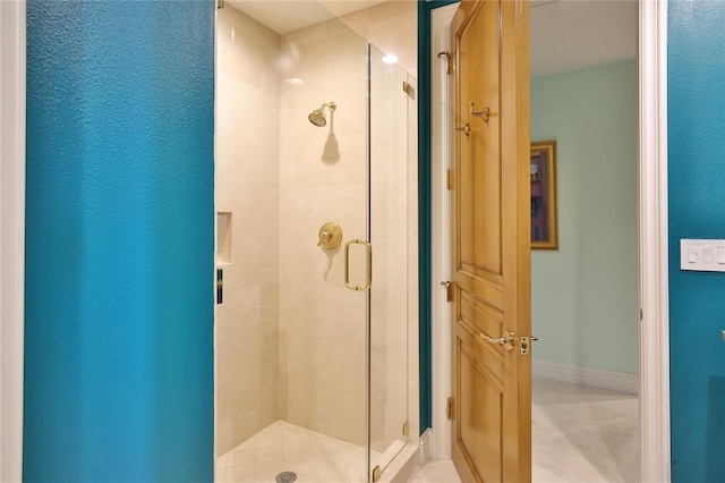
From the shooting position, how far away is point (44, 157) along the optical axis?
673 millimetres

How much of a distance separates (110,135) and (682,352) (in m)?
1.91

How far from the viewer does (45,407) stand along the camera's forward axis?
0.67 meters

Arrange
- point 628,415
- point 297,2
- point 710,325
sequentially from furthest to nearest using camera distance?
1. point 628,415
2. point 297,2
3. point 710,325

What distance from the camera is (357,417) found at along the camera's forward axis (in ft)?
6.34

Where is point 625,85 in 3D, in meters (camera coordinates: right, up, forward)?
(2.03, 1.20, 2.97)

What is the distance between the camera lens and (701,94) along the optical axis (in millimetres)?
1390

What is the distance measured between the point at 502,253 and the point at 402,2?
146 centimetres

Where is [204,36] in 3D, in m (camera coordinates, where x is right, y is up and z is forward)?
(-0.40, 0.52, 0.97)

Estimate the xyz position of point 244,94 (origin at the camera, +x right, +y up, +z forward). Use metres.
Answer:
(-0.51, 0.63, 1.66)

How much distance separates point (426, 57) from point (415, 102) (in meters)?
0.31

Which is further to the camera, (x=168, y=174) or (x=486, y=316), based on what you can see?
(x=486, y=316)

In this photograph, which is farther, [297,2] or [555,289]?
[555,289]

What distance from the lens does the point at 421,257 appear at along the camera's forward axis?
2.06m

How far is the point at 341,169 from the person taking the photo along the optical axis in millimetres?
1939

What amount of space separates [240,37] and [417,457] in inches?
84.4

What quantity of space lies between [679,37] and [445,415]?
1.94 m

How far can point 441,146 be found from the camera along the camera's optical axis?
2.05 metres

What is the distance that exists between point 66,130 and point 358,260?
1.39 meters

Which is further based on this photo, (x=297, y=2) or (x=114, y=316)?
(x=297, y=2)

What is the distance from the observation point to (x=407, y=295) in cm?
203

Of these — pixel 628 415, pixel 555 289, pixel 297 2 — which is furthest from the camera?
pixel 555 289

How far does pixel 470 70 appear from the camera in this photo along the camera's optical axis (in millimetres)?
1758
